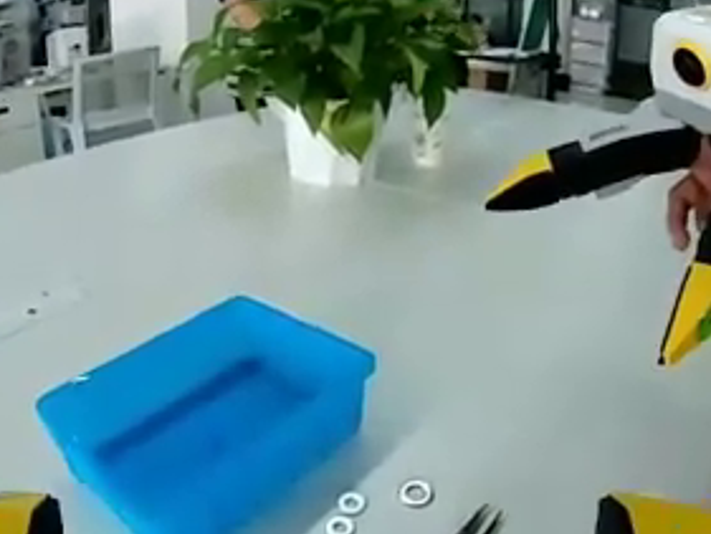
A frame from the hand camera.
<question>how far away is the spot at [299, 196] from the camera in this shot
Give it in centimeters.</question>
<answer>71.5 centimeters</answer>
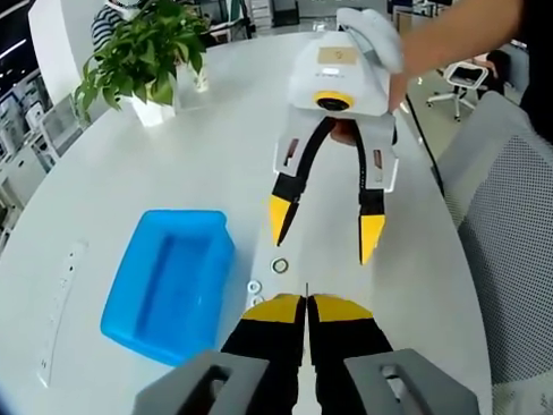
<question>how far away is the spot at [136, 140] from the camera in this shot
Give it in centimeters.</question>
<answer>55.2 centimeters</answer>
